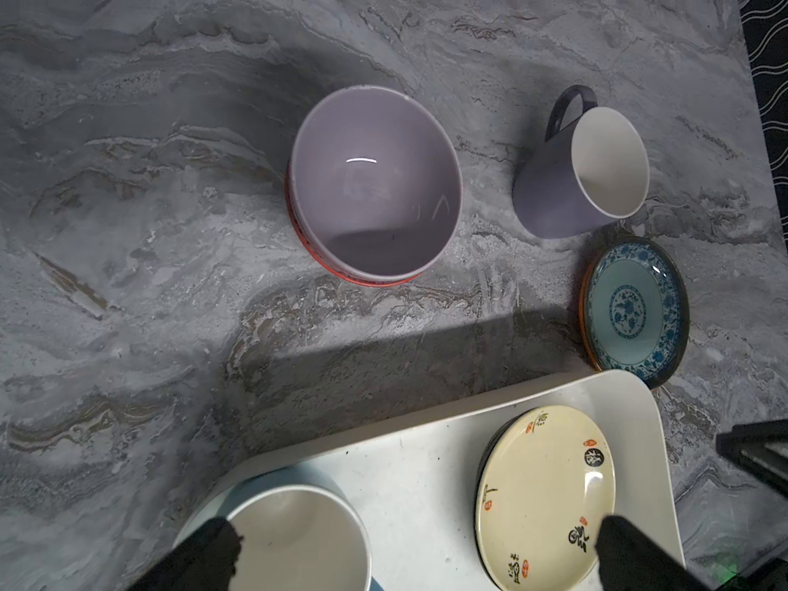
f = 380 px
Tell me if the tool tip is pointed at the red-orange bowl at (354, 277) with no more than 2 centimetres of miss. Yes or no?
No
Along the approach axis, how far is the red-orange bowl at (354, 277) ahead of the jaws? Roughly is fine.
Something like 17 centimetres.
